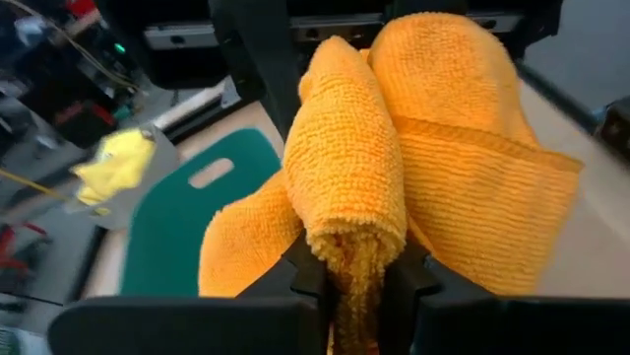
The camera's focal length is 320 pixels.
In this image, the depth of the point at (200,332) is roughly three centimetres.
Of the point at (57,32) and the point at (362,292), nearest the camera position is the point at (362,292).
From the lens, the point at (113,252) is about fifty-seven centimetres away.
From the camera's viewpoint, the farther of the point at (248,48) and the point at (271,273) is the point at (248,48).
The depth of the point at (422,142) is ten centimetres.
From the point at (113,252) to the point at (200,332) it is sixty-six centimetres.
